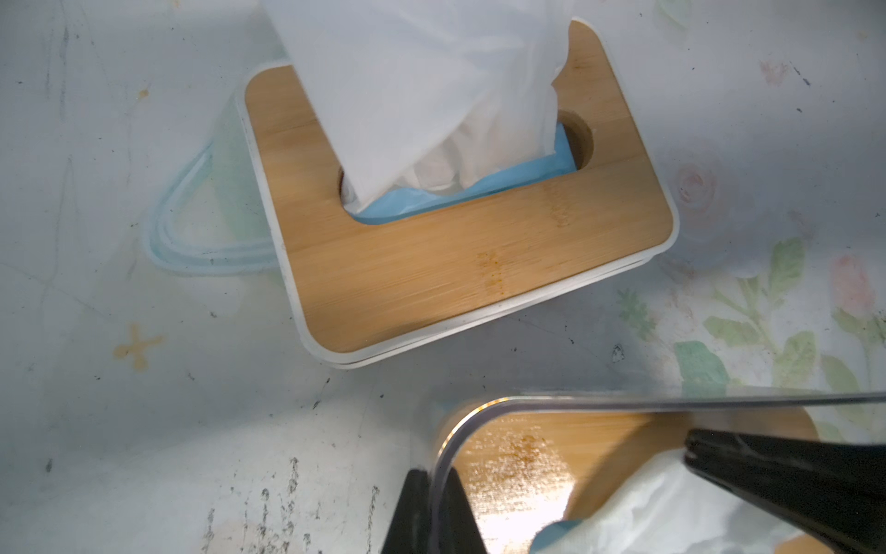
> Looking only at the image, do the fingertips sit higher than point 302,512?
Yes.
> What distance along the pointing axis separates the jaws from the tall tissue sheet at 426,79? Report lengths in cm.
Around 1.0 cm.
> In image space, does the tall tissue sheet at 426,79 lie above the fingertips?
Yes.
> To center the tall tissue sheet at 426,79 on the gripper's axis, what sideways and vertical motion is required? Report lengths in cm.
0.2 cm left / 9.6 cm up.
